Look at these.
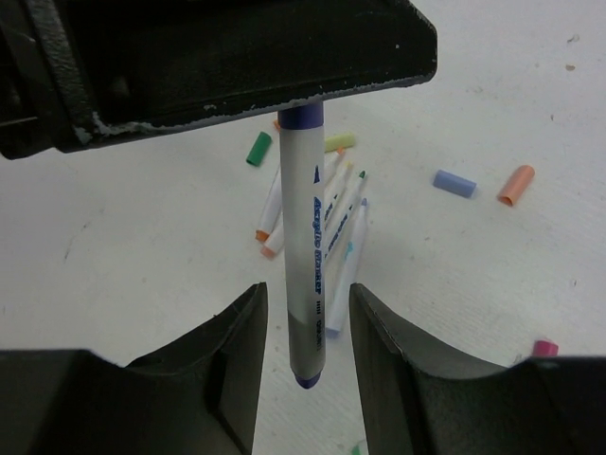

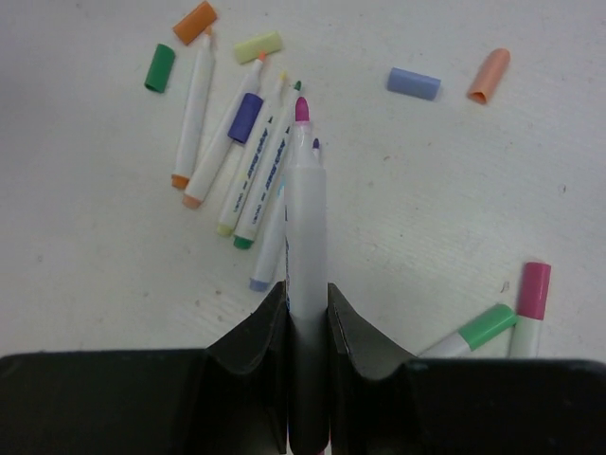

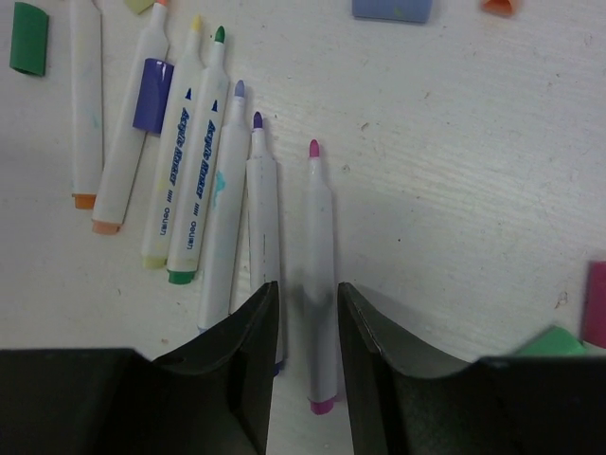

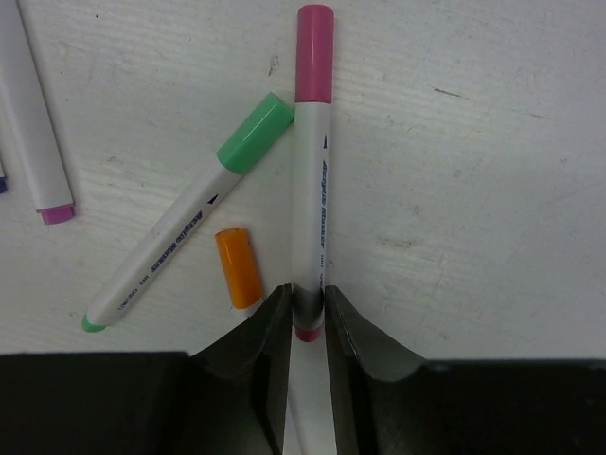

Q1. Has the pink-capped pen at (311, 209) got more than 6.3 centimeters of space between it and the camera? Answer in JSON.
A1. {"value": true}

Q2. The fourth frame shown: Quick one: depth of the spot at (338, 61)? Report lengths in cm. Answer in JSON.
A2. {"value_cm": 13.3}

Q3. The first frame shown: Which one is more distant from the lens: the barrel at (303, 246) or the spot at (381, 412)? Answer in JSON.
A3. {"value": "barrel at (303, 246)"}

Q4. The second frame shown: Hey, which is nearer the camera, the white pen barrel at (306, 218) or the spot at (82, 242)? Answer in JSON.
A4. {"value": "white pen barrel at (306, 218)"}

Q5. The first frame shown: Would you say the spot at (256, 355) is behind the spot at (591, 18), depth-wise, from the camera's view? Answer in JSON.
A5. {"value": false}

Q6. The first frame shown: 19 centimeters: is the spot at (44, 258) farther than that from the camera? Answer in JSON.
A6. {"value": true}

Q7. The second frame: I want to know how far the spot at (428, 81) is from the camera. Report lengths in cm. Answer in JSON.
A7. {"value_cm": 22.0}

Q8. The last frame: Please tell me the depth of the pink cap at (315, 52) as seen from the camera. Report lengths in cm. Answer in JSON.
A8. {"value_cm": 12.4}

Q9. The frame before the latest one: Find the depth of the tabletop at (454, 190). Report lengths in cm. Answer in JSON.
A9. {"value_cm": 14.6}

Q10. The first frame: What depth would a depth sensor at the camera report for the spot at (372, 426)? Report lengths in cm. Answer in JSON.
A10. {"value_cm": 9.7}

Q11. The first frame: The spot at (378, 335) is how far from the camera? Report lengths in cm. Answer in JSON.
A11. {"value_cm": 9.1}

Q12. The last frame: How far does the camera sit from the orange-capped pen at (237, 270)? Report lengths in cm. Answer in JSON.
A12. {"value_cm": 14.7}

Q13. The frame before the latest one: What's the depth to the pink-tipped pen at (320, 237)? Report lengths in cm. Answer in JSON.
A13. {"value_cm": 15.2}

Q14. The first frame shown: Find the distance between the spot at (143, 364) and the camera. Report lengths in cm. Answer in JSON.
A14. {"value_cm": 7.2}

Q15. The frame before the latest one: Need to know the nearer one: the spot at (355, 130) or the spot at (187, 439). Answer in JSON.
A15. {"value": "spot at (187, 439)"}

